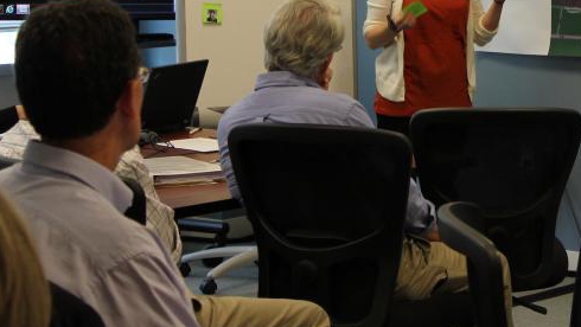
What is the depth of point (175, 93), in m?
4.31
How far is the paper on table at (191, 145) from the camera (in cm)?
412.9
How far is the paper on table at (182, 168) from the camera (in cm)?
367.4
